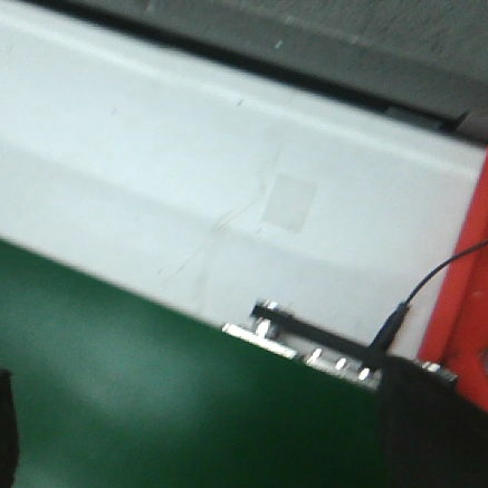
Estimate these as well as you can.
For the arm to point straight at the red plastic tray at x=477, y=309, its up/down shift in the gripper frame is 90 mm down.
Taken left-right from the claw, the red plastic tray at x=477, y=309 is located 182 mm right.
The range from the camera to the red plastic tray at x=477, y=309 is 363 mm.
